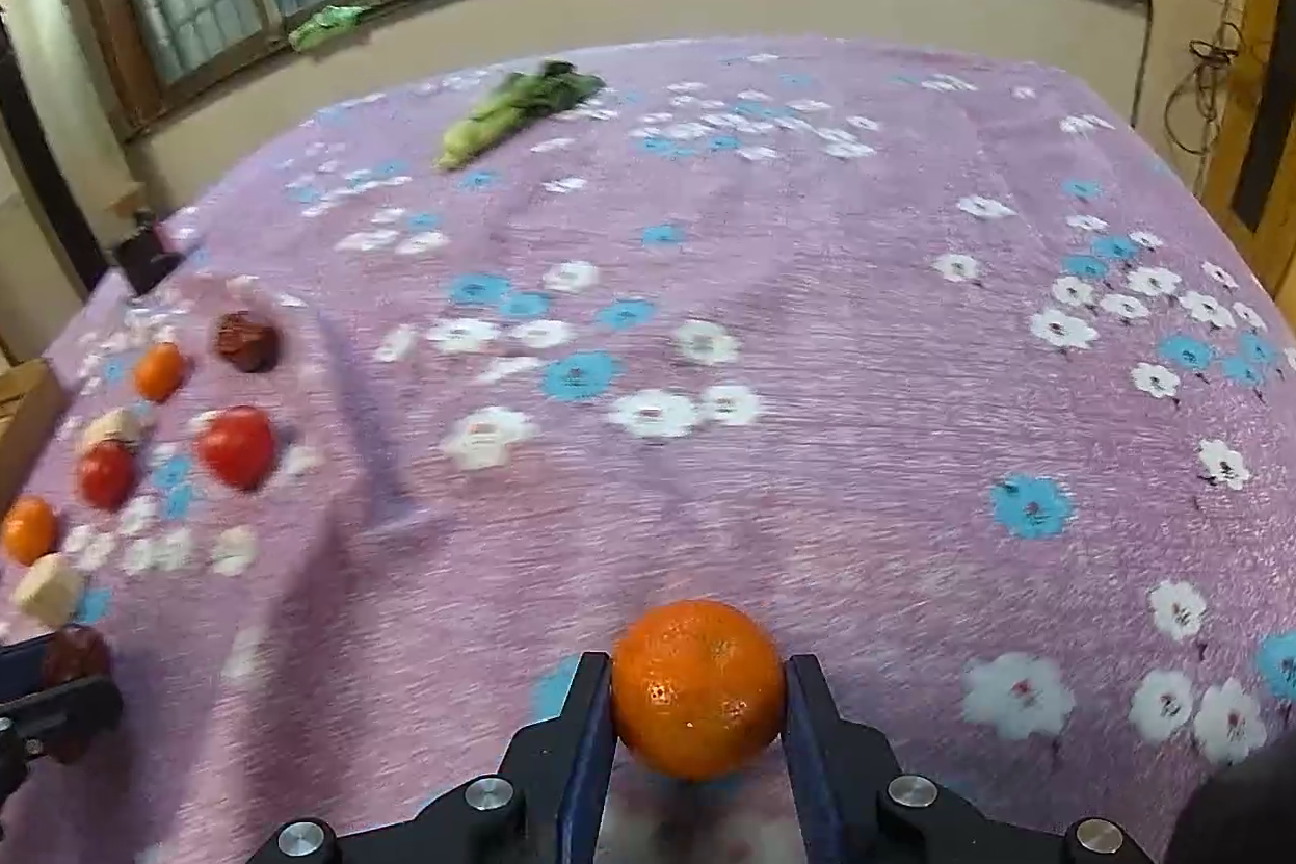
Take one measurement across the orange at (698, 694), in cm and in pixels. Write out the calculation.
Physical span ≈ 3.3 cm
Edge pixels: (698, 599), (698, 783)
Span in the image = 783 - 599 = 184 px
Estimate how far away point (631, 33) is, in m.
1.004
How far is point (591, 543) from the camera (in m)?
0.162
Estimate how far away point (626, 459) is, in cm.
17.8
